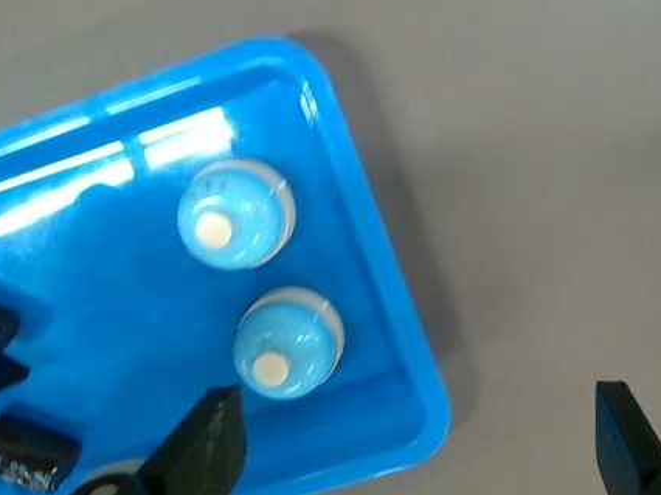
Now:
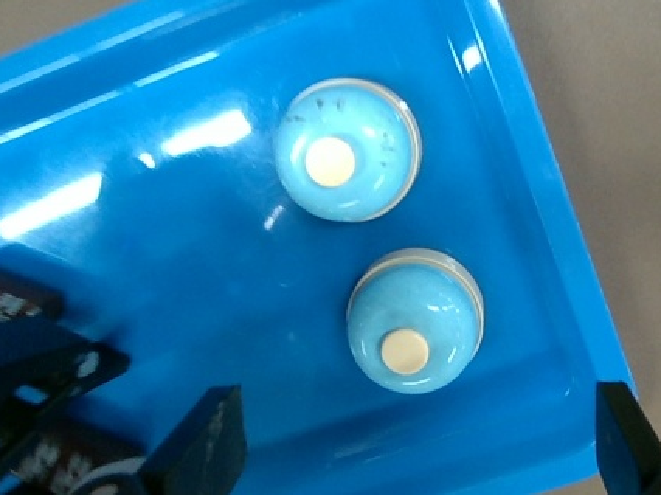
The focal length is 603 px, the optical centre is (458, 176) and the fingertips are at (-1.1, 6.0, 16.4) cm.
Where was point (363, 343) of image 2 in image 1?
[244, 361]
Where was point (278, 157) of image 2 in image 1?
[178, 223]
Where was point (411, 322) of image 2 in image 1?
[276, 347]
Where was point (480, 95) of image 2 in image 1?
[335, 178]
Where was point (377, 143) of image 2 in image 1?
[251, 215]
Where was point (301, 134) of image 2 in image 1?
[193, 208]
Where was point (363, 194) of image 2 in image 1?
[245, 250]
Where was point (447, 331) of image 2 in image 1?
[305, 353]
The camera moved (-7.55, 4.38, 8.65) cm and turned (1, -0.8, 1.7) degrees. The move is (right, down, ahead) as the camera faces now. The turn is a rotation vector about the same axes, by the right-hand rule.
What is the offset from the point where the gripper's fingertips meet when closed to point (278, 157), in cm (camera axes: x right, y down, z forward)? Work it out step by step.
Same point in image 1: (178, 223)
Lens distortion: small
Without the rotation = (178, 223) rotated by (-1, 0.8, -1.7) degrees = (189, 241)
Parallax in x = 189 - 278 = -89 px
Pixels from centre = 189 - 458 = -269 px
Depth = (focal length · move right - pixels from centre · move ahead) / parallax = (603 · (-7.55) - (-269) · 8.65) / (-89) = (-4552.65 - (-2326.85)) / (-89) = -2225.8 / (-89) = 25.0 cm
Right of the camera = (x - centre x) · depth / focal length = (278 - 458) · 25.0 / 603 = -7.5 cm
Down from the camera = (y - centre y) · depth / focal length = (157 - 176) · 25.0 / 603 = -0.8 cm
From the fingertips = (right, down, depth) - fingertips = (-7.5, -0.8, 25.0) - (-1.1, 6.0, 16.4) = (-6.4, -6.8, 8.6) cm
Would closing now pinch that exact spot? no
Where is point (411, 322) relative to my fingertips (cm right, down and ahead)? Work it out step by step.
Same point in image 1: (276, 347)
Lens distortion: small
Without the rotation = (276, 347) rotated by (-1, 0.8, -1.7) degrees = (290, 363)
Parallax in x = 290 - 411 = -121 px
Pixels from centre = 290 - 458 = -168 px
Depth = (focal length · move right - pixels from centre · move ahead) / parallax = (603 · (-7.55) - (-168) · 8.65) / (-121) = (-4552.65 - (-1453.2)) / (-121) = -3099.45 / (-121) = 25.6 cm
Right of the camera = (x - centre x) · depth / focal length = (411 - 458) · 25.6 / 603 = -2.0 cm
Down from the camera = (y - centre y) · depth / focal length = (322 - 176) · 25.6 / 603 = 6.2 cm
From the fingertips = (right, down, depth) - fingertips = (-2.0, 6.2, 25.6) - (-1.1, 6.0, 16.4) = (-0.9, 0.2, 9.2) cm
Would closing now pinch that exact spot? no
